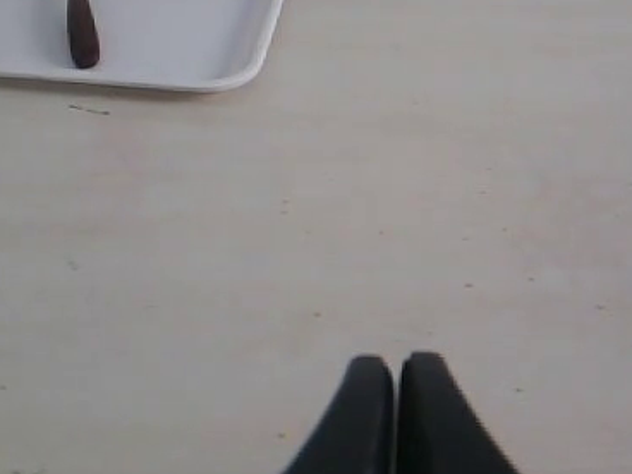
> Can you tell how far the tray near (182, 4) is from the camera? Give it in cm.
About 54.1 centimeters.
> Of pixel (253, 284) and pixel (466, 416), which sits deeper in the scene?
Pixel (253, 284).
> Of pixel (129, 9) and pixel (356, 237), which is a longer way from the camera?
Pixel (129, 9).
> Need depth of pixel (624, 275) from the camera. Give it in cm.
About 36.5 centimeters.
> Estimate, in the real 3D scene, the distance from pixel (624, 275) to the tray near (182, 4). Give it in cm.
About 32.6 centimeters.
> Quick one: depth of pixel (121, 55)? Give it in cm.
About 49.5 centimeters.
